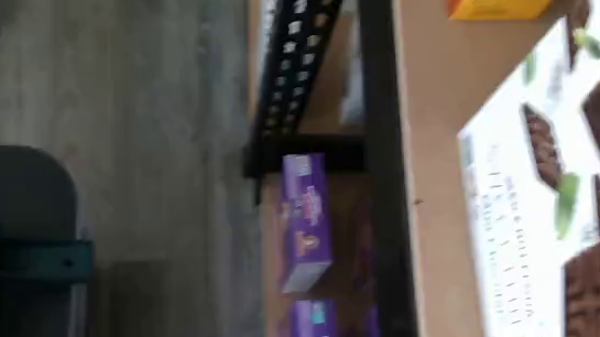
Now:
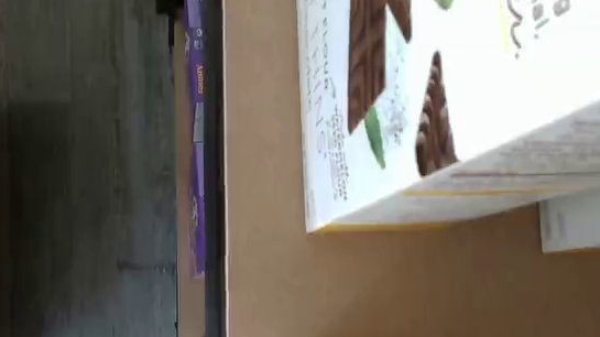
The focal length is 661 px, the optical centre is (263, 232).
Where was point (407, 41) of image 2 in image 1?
out of view
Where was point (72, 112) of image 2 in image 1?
[167, 268]
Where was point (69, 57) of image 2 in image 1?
[166, 219]
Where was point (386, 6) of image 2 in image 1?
out of view
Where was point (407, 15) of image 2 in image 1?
out of view
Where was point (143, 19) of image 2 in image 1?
[231, 184]
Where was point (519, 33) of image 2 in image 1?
out of view
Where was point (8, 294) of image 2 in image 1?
out of view
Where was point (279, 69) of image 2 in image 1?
[462, 287]
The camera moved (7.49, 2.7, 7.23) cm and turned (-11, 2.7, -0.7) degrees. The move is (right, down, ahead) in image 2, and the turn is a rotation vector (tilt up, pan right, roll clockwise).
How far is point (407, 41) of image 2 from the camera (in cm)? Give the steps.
Same point in image 1: out of view, so can't triangulate
Estimated depth ≈ 13.7 cm
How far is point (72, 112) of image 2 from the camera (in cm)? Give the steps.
Same point in image 1: (167, 268)
Lens distortion: small
Without the rotation = (167, 268) rotated by (11, -2.7, 0.7) degrees = (134, 139)
Shift in x = 134 − 72 = 62 px
Pixels from centre = 134 − 263 = -129 px
Depth = (focal length × move right − pixels from centre × move ahead) / shift = (661 × 7.49 − (-129) × 7.23) / 62 = (4950.89 − (-932.67)) / 62 = 5883.56 / 62 = 94.9 cm
